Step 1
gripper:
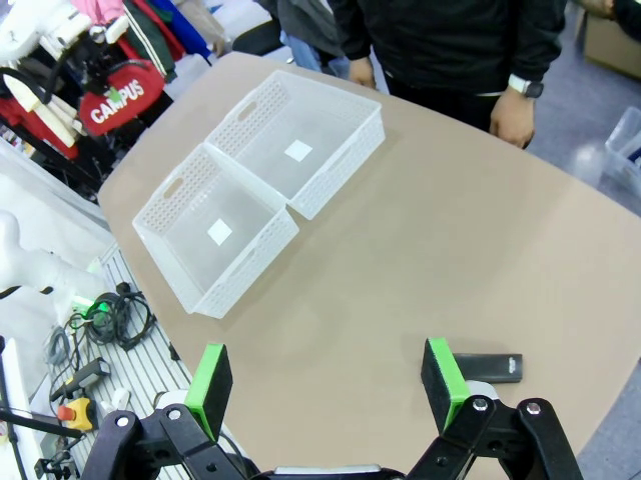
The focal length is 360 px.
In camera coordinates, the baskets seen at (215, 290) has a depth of 0.505 m.
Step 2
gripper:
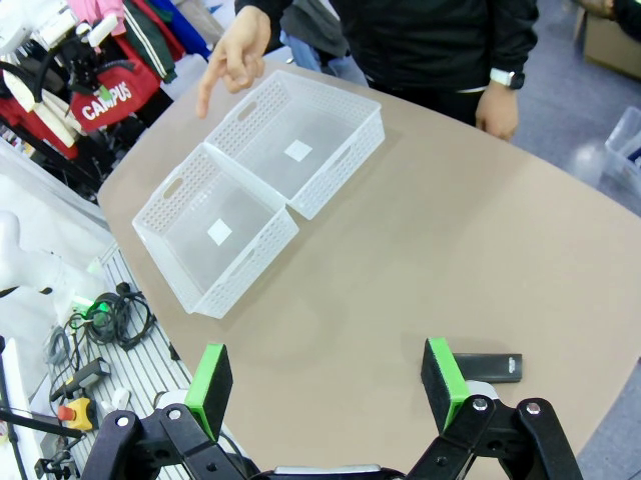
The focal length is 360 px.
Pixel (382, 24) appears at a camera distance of 0.569 m.
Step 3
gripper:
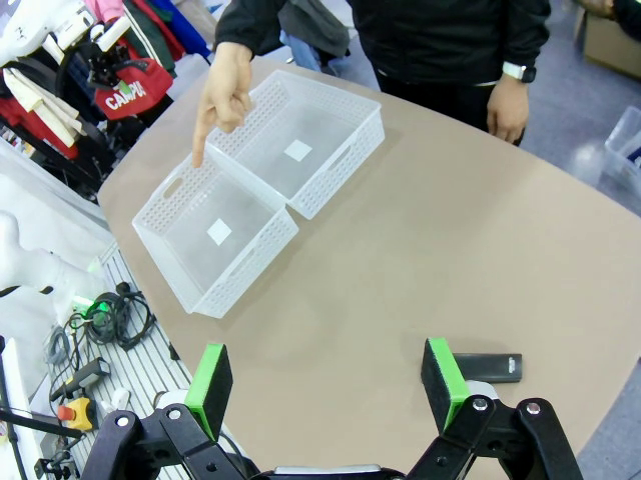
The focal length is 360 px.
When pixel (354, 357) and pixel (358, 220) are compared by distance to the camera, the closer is pixel (354, 357).
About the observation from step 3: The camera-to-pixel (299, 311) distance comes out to 0.512 m.
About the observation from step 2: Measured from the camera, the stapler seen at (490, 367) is 0.352 m away.
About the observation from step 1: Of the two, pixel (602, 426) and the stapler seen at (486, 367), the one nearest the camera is the stapler seen at (486, 367).
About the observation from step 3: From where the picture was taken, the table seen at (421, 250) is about 0.482 m away.
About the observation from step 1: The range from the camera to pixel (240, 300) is 0.561 m.
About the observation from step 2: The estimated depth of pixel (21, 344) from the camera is 1.226 m.
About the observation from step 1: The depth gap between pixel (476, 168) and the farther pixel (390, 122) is 0.103 m.
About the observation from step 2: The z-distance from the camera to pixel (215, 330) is 0.555 m.
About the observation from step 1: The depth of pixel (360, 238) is 0.526 m.
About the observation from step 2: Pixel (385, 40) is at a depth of 0.606 m.
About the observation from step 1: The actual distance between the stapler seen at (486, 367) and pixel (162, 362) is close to 0.675 m.
